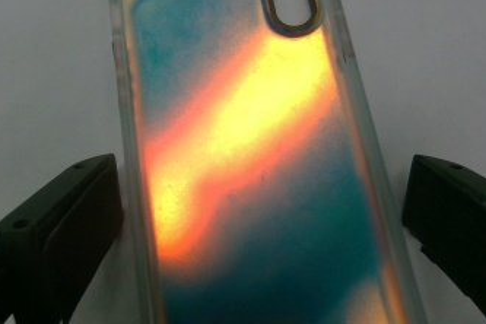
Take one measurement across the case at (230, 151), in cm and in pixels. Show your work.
True span ≈ 7.1 cm
Edge pixels: (128, 161), (376, 139)
Span in pixels = √((376 - 128)² + (161 - 139)²) = 249 px
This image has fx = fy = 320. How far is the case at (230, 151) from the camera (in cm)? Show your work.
Distance from the camera = focal length × true span / span in pixels = 320 × 7.1 / 249 = 9.1 cm
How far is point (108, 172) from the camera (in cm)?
8.0
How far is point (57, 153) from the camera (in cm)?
10.1
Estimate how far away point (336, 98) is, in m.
0.092
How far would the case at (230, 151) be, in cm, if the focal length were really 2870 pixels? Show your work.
Distance from the camera = focal length × true span / span in pixels = 2870 × 7.1 / 249 = 81.8 cm
